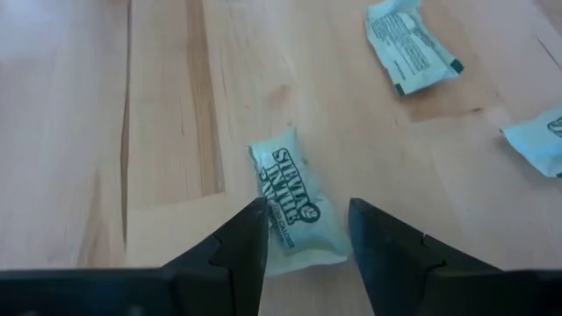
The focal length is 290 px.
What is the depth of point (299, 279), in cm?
10.5
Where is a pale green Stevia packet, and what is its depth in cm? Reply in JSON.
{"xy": [420, 64], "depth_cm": 13.1}
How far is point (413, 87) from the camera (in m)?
0.13
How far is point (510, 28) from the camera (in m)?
0.14
